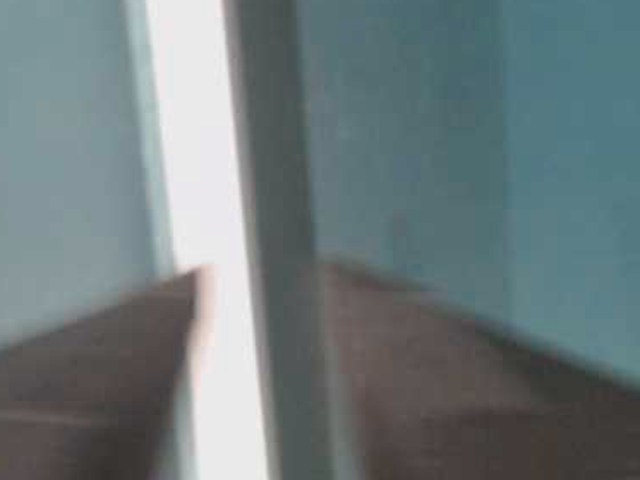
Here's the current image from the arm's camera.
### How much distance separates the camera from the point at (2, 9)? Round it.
Approx. 28 cm.

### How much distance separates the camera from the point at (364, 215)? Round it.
Approx. 29 cm.

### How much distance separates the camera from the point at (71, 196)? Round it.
Approx. 29 cm.

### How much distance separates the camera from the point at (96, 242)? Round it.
Approx. 29 cm.

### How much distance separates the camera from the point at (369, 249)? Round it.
Approx. 29 cm.

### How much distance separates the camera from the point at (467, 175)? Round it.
Approx. 29 cm.

